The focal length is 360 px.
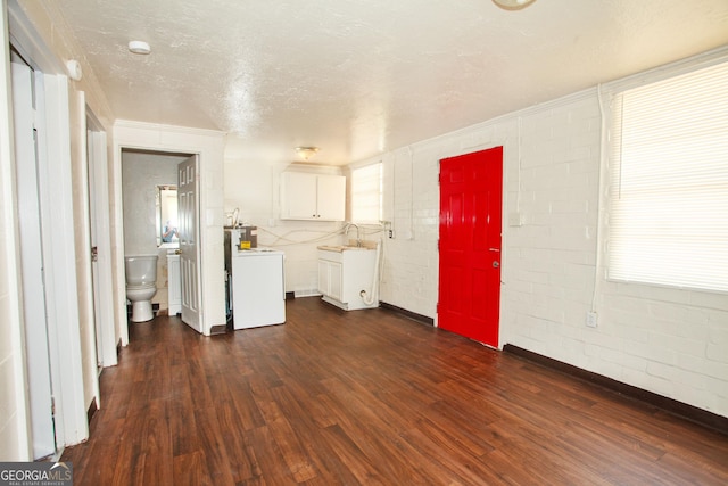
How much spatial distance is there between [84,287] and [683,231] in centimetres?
390

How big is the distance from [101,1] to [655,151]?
3.47 meters

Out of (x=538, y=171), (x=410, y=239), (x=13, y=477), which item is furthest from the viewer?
(x=410, y=239)

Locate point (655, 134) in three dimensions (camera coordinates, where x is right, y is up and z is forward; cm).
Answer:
(206, 76, 251)

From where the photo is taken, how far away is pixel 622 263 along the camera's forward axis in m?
2.69

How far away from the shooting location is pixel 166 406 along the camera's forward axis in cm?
248

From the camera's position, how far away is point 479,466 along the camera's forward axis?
188 cm

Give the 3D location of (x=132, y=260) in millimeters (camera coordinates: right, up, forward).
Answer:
(-2925, -216, 4500)

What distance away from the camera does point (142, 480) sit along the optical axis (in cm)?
175

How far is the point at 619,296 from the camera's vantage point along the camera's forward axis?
271 cm

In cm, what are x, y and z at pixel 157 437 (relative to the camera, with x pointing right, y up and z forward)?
(-123, -116, 212)

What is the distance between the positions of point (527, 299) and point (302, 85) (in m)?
2.76

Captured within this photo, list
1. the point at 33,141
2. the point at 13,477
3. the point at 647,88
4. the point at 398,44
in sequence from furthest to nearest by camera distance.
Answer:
the point at 647,88 → the point at 398,44 → the point at 33,141 → the point at 13,477

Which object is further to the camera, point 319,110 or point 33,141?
point 319,110

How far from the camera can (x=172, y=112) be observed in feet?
11.2

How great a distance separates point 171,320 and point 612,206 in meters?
5.07

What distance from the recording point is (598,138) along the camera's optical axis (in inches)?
110

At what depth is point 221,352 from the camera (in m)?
3.54

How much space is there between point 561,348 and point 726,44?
237 centimetres

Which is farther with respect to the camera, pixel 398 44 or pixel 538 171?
pixel 538 171

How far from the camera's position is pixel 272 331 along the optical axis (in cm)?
421

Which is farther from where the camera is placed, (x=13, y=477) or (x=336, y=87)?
(x=336, y=87)

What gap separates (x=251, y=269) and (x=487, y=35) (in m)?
3.44
